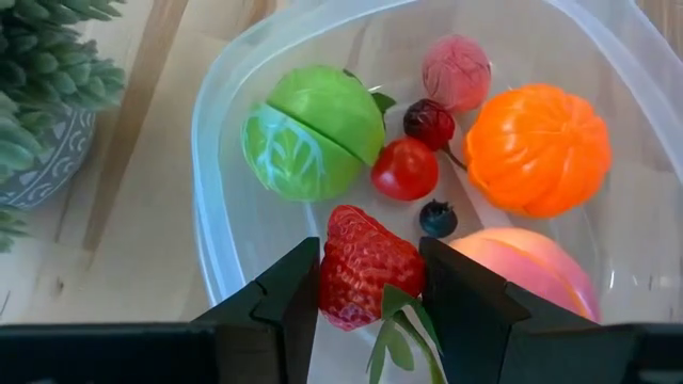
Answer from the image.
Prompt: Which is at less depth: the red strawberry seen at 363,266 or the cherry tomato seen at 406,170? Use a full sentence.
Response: Of the two, the red strawberry seen at 363,266 and the cherry tomato seen at 406,170, the one nearest the camera is the red strawberry.

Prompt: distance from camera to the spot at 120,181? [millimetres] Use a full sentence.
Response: In camera coordinates, the spot at 120,181 has a depth of 153 mm.

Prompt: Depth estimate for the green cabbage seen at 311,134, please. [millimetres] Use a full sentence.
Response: The distance from the camera to the green cabbage seen at 311,134 is 119 mm.

